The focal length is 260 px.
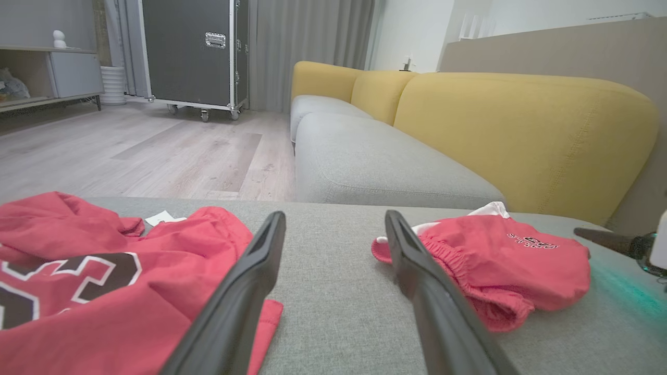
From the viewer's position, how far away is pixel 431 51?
1.776 metres

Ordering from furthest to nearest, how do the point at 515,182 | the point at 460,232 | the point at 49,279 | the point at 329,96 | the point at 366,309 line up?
the point at 329,96 → the point at 515,182 → the point at 460,232 → the point at 366,309 → the point at 49,279

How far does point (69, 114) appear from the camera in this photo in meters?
1.913

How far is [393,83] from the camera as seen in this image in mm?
1646

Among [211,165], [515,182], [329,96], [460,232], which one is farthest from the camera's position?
[329,96]

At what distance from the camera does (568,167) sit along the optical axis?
0.630 metres

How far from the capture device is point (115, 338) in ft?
0.402

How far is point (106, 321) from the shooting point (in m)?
0.121

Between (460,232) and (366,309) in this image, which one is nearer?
(366,309)

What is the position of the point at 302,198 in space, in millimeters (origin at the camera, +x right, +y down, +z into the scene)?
(-88, -3, 719)

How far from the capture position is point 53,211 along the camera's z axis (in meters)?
0.208

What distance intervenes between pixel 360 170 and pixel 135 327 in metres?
0.571

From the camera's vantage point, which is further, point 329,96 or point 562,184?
point 329,96

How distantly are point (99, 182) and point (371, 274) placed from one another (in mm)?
1346

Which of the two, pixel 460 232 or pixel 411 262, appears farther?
pixel 460 232

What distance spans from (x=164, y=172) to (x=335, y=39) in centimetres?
277.5

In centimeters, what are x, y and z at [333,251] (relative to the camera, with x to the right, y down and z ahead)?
(0.0, 5.8, 28.6)

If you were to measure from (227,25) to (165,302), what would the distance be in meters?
2.484

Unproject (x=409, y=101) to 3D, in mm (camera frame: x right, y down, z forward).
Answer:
(431, -560, 1449)

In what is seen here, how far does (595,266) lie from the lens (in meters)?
0.339

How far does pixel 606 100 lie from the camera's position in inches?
22.72

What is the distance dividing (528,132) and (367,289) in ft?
2.502

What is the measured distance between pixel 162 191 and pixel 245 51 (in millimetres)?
2202
